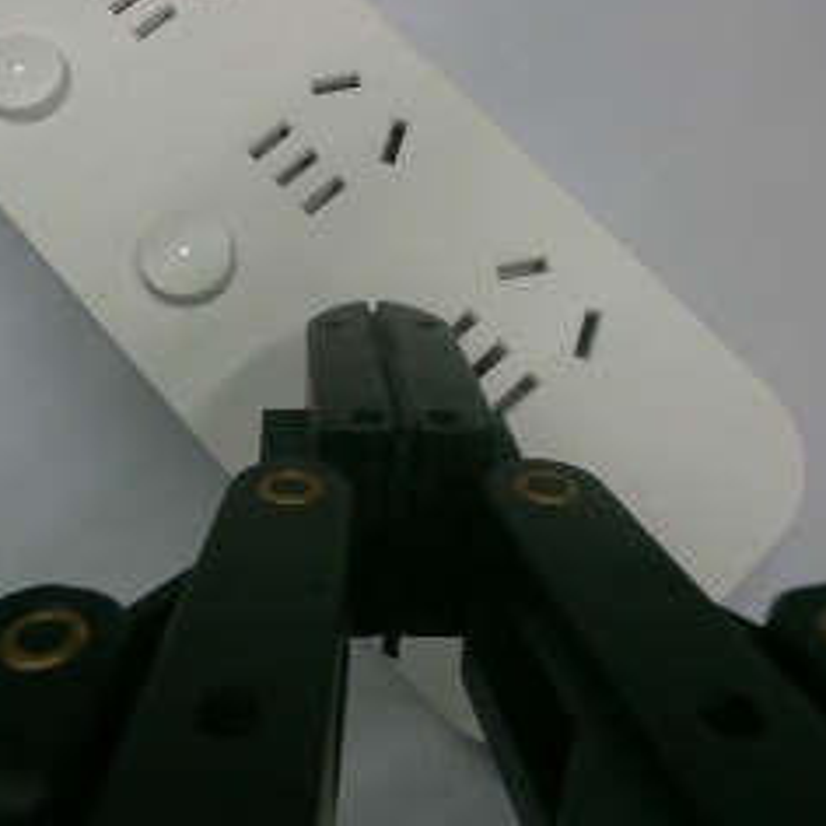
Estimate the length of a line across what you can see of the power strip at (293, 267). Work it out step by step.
Actual size ~ 6.6 cm
Opposite edges: (167, 397), (460, 96)
Size in pixels = sqrt((460 - 167)**2 + (397 - 96)**2) = 420 px
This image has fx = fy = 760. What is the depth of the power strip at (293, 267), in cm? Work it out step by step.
Depth = focal length * actual size / size in pixels = 760 * 6.6 / 420 = 11.9 cm
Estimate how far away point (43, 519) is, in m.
0.139
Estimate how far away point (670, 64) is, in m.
0.156
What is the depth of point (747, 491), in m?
0.107
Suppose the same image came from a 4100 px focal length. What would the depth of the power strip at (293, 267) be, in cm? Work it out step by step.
Depth = focal length * actual size / size in pixels = 4100 * 6.6 / 420 = 64.4 cm
